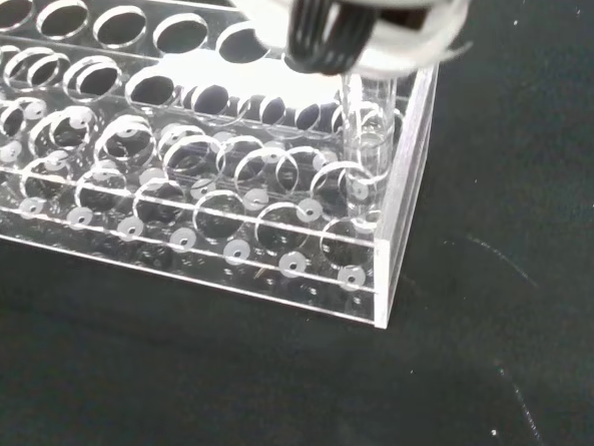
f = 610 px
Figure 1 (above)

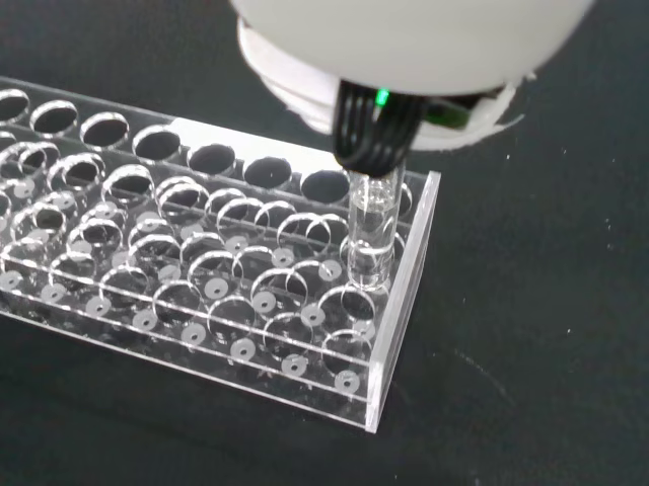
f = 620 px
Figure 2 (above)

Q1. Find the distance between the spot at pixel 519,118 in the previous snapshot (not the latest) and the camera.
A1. 267 millimeters

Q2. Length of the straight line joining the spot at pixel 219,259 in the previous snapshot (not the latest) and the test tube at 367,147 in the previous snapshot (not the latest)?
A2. 88 millimeters

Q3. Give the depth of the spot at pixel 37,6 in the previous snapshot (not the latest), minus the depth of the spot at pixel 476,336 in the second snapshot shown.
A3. -40 millimeters

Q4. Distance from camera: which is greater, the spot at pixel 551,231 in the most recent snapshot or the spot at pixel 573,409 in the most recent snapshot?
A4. the spot at pixel 551,231 in the most recent snapshot

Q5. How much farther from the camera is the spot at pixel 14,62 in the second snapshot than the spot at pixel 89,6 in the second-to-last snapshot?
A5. 152 millimeters

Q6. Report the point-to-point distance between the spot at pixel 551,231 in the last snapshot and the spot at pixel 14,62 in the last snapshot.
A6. 326 millimeters

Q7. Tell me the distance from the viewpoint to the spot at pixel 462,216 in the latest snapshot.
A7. 311 millimeters

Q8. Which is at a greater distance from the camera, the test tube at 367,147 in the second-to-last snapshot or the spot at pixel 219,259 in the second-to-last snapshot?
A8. the spot at pixel 219,259 in the second-to-last snapshot

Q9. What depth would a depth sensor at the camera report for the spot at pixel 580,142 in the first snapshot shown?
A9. 258 millimeters

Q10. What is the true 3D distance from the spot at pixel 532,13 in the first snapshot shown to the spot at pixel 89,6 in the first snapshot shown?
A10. 202 millimeters

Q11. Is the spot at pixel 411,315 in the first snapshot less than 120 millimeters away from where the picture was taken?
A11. no

